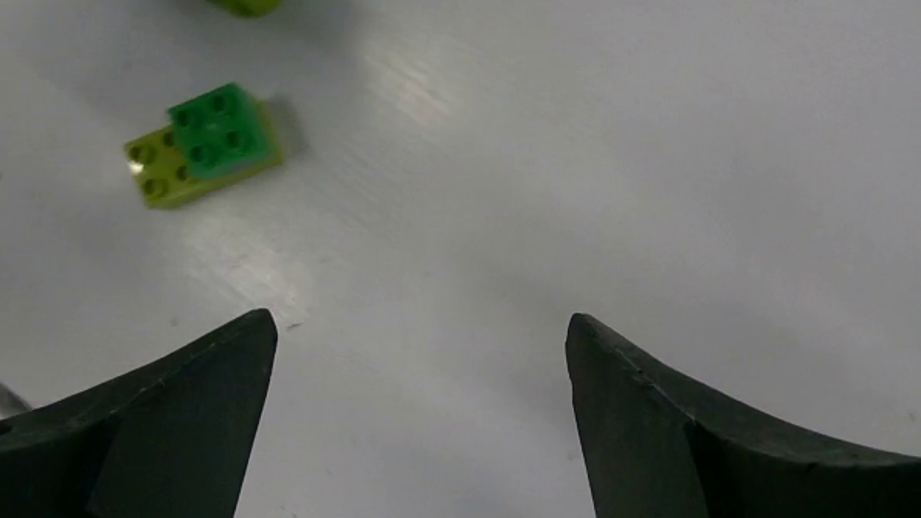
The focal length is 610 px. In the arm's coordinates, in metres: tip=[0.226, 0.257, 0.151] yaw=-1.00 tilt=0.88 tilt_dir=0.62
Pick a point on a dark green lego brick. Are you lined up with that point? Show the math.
Dark green lego brick: at (222, 137)
Spot straight below the gripper: (448, 289)
Gap right in the picture: about -0.093 m
Gap up in the picture: about 0.064 m
Picture right, in the arm's axes = (cos(yaw), sin(yaw)) = (cos(-1.00), sin(-1.00)) = (0.540, -0.841)
Picture up, in the arm's axes = (-sin(yaw), cos(yaw)) = (0.841, 0.540)
Move = gap right * picture right + gap up * picture up = -0.093 * (0.540, -0.841) + 0.064 * (0.841, 0.540) = (0.004, 0.113) m
Target = tip + move = (0.226, 0.257) + (0.004, 0.113) = (0.230, 0.370) m
Length of the move = sqrt(0.004^2 + 0.113^2) = 0.113 m
Lined up (within 0.02 m)? 0.113 >= 0.02, so no
